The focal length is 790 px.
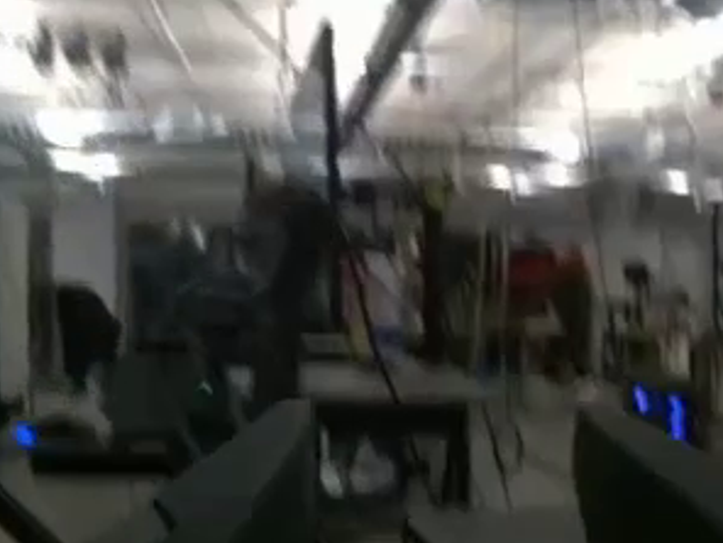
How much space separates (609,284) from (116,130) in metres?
2.337

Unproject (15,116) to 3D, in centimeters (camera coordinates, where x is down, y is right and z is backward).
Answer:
(-68.2, -152.2, -354.5)

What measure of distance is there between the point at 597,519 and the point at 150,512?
0.176 ft

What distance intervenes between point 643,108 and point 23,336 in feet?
9.632

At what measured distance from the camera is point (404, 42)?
349.3 centimetres

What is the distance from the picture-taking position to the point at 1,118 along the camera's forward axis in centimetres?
353.3

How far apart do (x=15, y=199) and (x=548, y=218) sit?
2.387 m

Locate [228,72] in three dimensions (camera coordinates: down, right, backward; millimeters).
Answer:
(-897, -600, -3643)

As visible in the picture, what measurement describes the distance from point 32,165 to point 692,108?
2.975 meters

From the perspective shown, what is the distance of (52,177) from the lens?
3.564m

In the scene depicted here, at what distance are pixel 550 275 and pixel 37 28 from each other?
254.3 cm

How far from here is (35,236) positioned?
3.532 m

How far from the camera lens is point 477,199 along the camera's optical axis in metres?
3.704

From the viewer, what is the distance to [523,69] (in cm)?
366.3

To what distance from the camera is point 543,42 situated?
11.851ft

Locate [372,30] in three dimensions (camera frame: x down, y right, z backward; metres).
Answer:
(-1.051, 0.050, -3.527)

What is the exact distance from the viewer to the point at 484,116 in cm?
370.7

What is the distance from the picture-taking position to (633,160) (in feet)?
12.053
